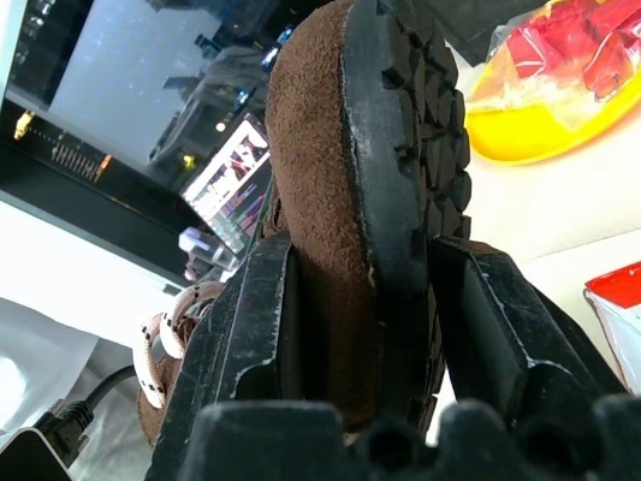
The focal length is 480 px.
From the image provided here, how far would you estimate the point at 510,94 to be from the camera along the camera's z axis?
15.48 inches

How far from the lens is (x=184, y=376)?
2.61 inches

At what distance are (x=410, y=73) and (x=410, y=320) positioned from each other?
0.05m

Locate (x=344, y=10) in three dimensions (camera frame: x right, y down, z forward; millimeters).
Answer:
(5, -48, 96)

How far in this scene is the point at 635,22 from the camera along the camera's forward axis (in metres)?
0.31

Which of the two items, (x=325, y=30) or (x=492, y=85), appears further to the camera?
(x=492, y=85)

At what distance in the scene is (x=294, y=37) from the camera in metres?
0.10

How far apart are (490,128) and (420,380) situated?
37.9cm

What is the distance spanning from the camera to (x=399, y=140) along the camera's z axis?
0.08 m

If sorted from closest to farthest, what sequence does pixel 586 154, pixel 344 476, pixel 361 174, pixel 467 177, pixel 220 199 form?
pixel 344 476 < pixel 361 174 < pixel 467 177 < pixel 586 154 < pixel 220 199

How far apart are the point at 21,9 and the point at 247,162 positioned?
611mm

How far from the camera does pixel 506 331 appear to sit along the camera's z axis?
0.215ft

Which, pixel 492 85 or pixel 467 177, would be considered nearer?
pixel 467 177

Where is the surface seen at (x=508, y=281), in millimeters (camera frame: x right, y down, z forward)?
(30, 7, 75)

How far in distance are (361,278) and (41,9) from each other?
1.35 metres

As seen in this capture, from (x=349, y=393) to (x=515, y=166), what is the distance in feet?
1.16

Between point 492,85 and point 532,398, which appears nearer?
point 532,398

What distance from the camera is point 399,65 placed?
3.44 inches

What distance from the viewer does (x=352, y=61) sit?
0.292 feet

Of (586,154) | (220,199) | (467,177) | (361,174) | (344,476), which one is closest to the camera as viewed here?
(344,476)

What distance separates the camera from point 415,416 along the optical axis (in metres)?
0.09

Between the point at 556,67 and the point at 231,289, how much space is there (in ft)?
1.22

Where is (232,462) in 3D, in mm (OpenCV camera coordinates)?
(-9, 24, 52)
